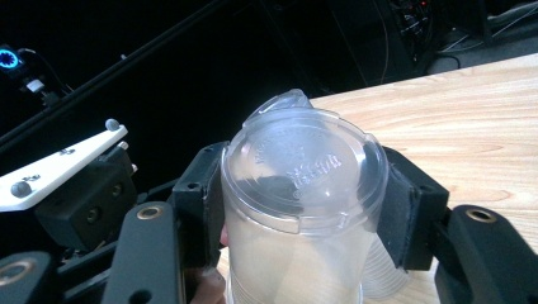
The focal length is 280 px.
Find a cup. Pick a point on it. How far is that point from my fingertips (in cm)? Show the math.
Where the fingertips would meet: at (290, 172), depth ≈ 11.2 cm
Cup: at (305, 170), depth ≈ 8.6 cm
Ahead = object depth - fingertip depth = 8.6 - 11.2 = -2.6 cm
Right of the fingertips ≈ 0.2 cm
Down from the fingertips ≈ -0.3 cm
Straight-line distance = sqrt(ahead^2 + right^2 + down^2) = sqrt((-2.6)^2 + 0.2^2 + (-0.3)^2) = 2.6 cm
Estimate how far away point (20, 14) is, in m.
0.95
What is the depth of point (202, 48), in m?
1.24
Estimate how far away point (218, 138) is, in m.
1.27
